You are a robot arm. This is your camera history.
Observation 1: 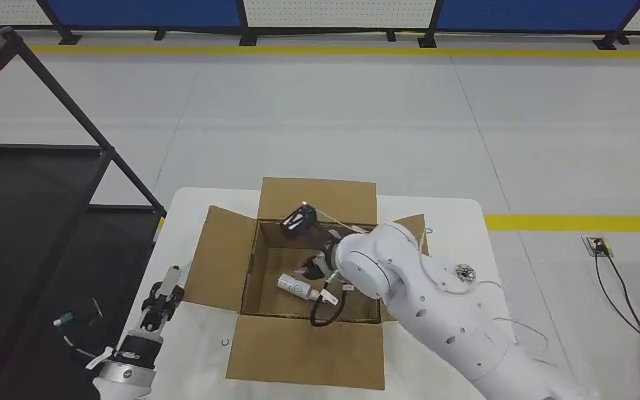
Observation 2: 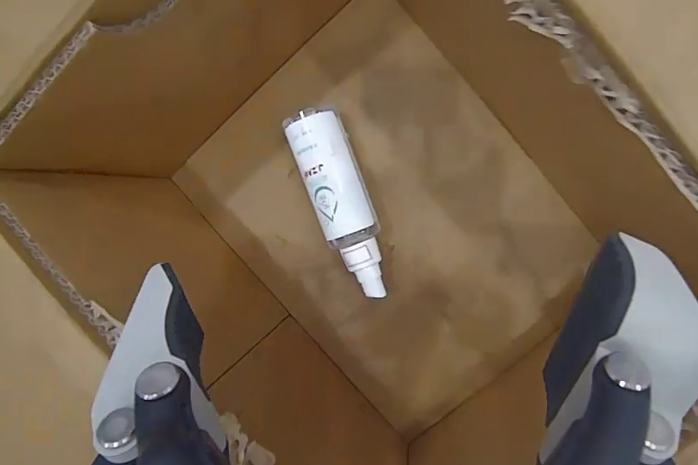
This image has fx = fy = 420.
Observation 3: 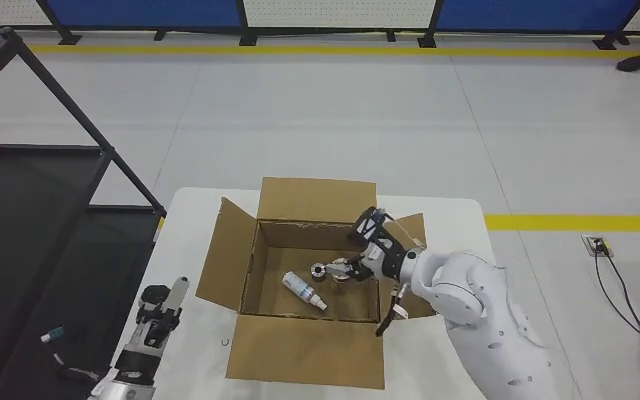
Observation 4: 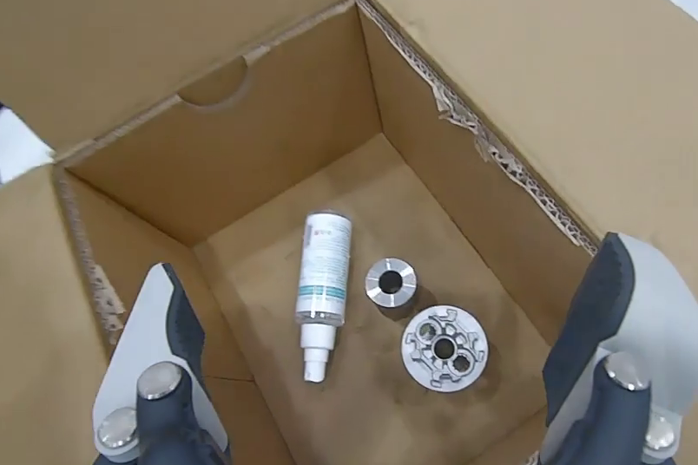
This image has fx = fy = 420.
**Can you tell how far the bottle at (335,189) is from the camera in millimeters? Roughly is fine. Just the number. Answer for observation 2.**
275

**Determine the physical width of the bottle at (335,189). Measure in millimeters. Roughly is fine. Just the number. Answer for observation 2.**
37

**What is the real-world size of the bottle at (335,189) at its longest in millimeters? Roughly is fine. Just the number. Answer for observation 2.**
136

